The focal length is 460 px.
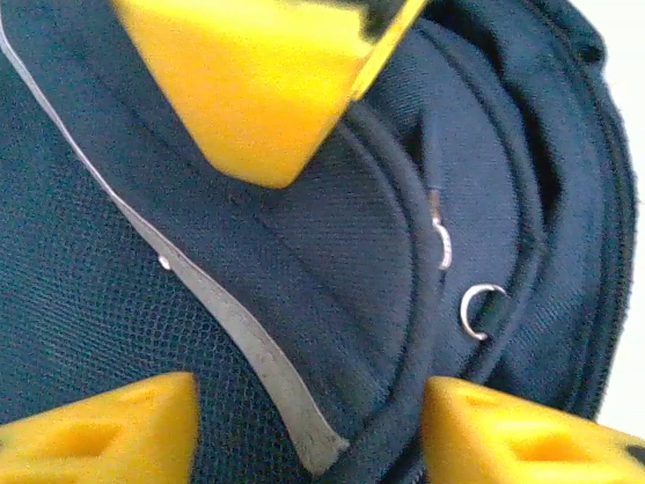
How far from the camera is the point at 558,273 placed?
0.118 metres

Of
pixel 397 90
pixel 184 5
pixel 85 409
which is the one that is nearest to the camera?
pixel 184 5

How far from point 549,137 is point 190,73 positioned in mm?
100

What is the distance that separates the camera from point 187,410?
3.42 inches

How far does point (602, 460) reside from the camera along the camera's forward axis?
63 mm

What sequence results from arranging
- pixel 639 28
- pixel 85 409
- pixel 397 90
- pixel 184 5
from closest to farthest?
pixel 184 5
pixel 85 409
pixel 397 90
pixel 639 28

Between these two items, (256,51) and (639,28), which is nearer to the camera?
(256,51)

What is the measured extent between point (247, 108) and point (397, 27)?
0.024m

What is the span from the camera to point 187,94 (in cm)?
6.5

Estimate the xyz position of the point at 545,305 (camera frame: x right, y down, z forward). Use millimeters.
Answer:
(57, 16, 117)

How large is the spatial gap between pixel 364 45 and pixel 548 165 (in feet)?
0.301

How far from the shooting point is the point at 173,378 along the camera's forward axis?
86 millimetres

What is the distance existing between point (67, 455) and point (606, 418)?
16.9 centimetres

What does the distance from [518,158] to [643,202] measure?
10.1 cm

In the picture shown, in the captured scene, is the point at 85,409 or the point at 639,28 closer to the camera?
the point at 85,409

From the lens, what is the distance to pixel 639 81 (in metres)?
0.202

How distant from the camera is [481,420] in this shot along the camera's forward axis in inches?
2.87

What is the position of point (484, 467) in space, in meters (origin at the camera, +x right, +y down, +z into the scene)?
(0.023, 0.031, 0.065)

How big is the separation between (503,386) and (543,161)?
6.0 centimetres

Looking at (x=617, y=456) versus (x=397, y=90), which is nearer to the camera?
(x=617, y=456)

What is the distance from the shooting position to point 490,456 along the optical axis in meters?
0.063

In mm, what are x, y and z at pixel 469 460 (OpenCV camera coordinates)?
(22, 33, 70)

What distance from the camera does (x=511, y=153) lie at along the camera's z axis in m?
0.120
